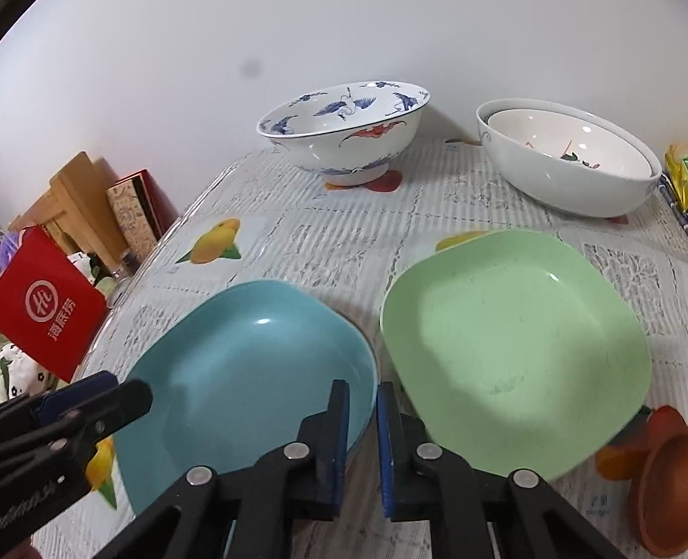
**Question:** how much further is the blue square plate @ (249,367) than the point at (401,513) from the cam
Use inches.
**Answer:** 4.4 inches

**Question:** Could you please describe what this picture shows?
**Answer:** A black gripper reaches over a table with a patterned cloth, where a blue dish, a green dish and some white bowls are set out near a white wall.

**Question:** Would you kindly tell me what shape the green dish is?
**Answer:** Square with rounded corners.

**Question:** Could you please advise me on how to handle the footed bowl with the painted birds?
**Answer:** Gently, gripping the rim securely.

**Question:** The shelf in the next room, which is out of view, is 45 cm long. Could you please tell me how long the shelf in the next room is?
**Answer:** The shelf in the next room is 45 cm long.

**Question:** Which has the lower depth value, the green square plate @ (514,346) or the crane-painted bowl @ (346,130)?
**Answer:** the green square plate

**Question:** What's the z-distance of the point at (442,555) from the camera, in inches?
**Answer:** 1.5 inches

